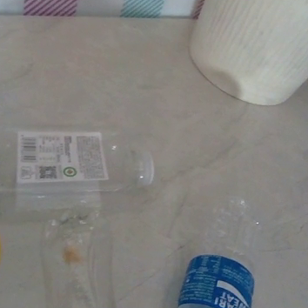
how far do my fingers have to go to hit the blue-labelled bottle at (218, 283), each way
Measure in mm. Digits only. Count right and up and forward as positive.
(44, -191, 126)
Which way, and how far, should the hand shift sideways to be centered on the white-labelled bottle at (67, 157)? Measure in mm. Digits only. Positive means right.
-99
